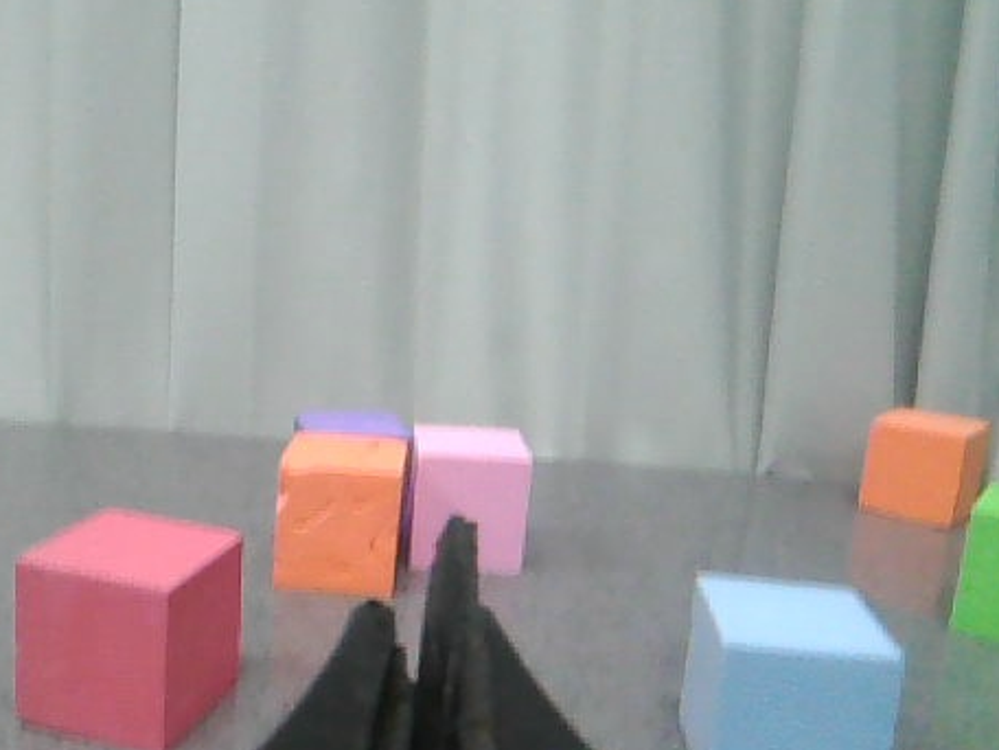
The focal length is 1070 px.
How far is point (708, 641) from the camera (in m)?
0.382
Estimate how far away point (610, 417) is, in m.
0.800
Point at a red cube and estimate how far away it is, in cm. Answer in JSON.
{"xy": [132, 595], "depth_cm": 36.5}
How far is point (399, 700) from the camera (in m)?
0.105
